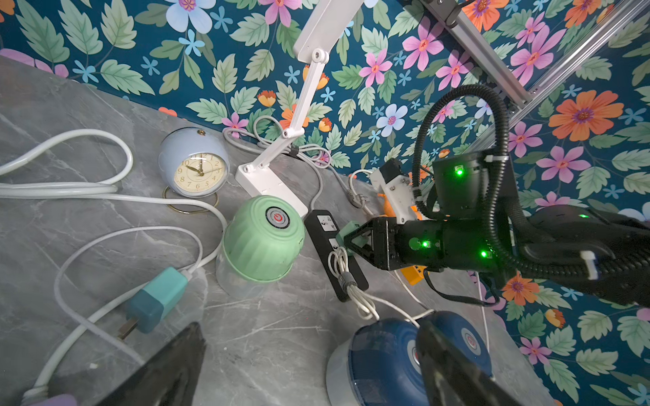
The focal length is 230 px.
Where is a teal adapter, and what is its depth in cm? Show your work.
Pixel: (154, 300)
Edges: (137, 292), (164, 317)
Size in the image = √((164 − 137)² + (317 − 292)²) = 37 px
True size ≈ 3.3 cm
Depth = focal length × true size ÷ size in the image = 230 × 3.3 ÷ 37 = 20.5 cm
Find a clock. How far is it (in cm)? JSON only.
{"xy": [193, 159], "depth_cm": 28.8}
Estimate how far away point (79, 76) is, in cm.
38.6
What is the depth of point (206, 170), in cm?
30.8
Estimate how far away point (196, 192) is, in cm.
31.4
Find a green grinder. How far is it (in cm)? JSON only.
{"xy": [262, 240], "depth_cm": 22.9}
